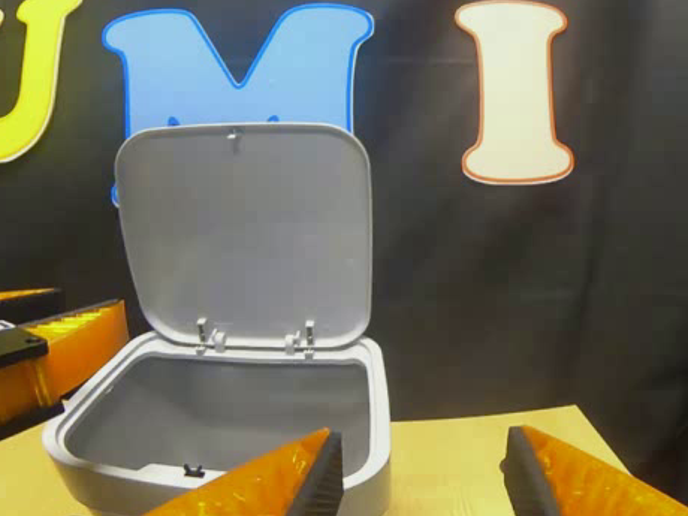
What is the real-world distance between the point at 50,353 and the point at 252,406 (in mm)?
213

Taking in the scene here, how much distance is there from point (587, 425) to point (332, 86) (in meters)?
0.628

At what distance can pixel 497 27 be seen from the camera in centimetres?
52.0

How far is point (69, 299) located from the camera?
57.8 cm

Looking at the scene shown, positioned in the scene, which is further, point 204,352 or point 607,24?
point 607,24

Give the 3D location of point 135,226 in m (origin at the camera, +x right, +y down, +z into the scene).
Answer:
(-0.156, -0.024, 0.330)

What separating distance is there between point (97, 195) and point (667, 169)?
77.7 centimetres

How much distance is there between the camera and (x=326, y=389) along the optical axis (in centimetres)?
36.3

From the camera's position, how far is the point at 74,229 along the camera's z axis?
558mm

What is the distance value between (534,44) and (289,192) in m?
0.432

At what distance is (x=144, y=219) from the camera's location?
32.8 cm

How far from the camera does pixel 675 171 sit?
55.6 centimetres

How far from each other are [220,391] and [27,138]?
474mm

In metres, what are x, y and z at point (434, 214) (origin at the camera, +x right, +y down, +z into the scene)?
(0.109, -0.060, 0.571)

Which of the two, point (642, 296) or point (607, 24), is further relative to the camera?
point (642, 296)

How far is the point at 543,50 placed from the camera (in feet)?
1.733

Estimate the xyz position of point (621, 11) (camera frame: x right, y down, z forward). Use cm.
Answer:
(38.1, -40.3, 51.1)

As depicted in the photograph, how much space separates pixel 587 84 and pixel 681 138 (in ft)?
0.575

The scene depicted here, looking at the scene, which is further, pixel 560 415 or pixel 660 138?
pixel 560 415

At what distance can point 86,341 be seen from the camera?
0.720 feet

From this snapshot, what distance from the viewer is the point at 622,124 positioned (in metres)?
0.554
